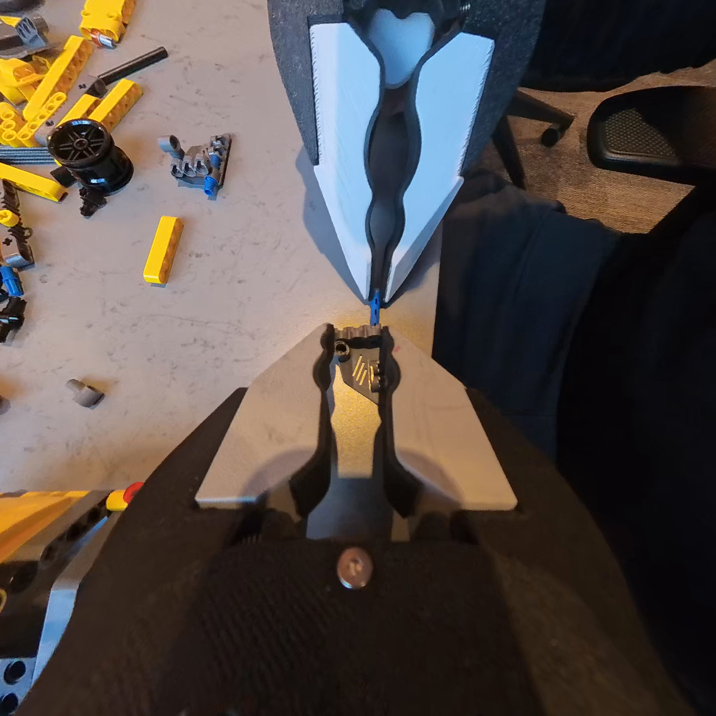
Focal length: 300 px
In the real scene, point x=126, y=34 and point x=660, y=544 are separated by 18.1in, point to point.
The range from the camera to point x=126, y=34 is 8.1in.
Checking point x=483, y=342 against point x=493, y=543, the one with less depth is point x=493, y=543.
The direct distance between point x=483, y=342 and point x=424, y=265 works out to 4.4in.
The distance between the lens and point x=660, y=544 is 6.4in.
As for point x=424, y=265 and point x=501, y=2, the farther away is point x=424, y=265.
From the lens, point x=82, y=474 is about 5.4in away.
